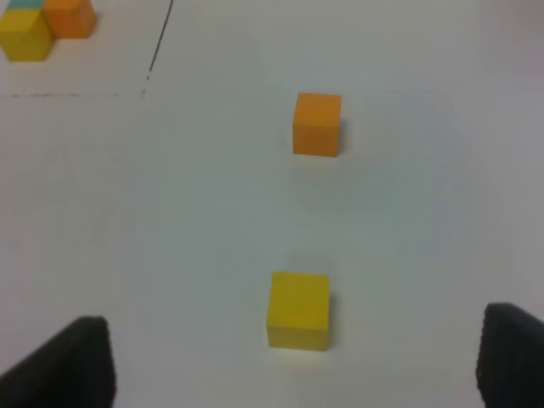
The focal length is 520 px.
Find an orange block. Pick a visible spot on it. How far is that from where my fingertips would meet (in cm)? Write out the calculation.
Where the fingertips would meet: at (284, 333), depth ≈ 12.0 cm
Orange block: at (317, 124), depth ≈ 37.0 cm
Forward = object depth - fingertip depth = 37.0 - 12.0 = 25.0 cm
Right of the fingertips ≈ 2.9 cm
Down from the fingertips ≈ -8.7 cm
Straight-line distance = √(forward² + right² + down²) = √(25.0² + 2.9² + (-8.7)²) = 26.6 cm
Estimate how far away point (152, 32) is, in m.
0.491
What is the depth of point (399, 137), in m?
0.408
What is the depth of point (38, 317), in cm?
31.9
